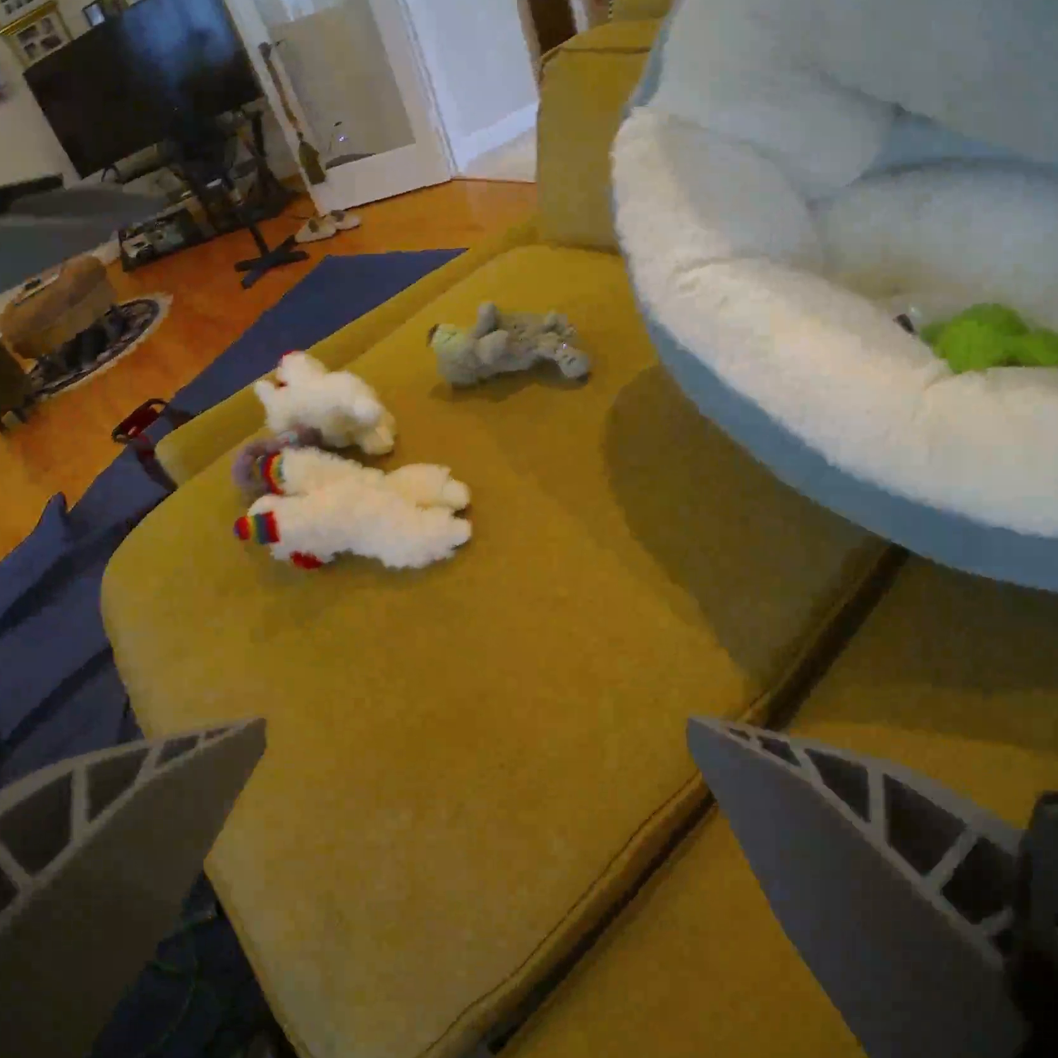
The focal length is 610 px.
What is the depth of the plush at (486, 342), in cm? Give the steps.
Actual size ≈ 12.7 cm
Opposite edges: (431, 346), (575, 338)
Size in pixels = √((575 - 431)² + (346 - 338)²) = 144 px
Distance from the camera = focal length · actual size / size in pixels = 610 · 12.7 / 144 = 53.8 cm
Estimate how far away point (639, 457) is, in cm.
45.0
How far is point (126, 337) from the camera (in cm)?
300.4
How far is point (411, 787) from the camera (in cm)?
35.5
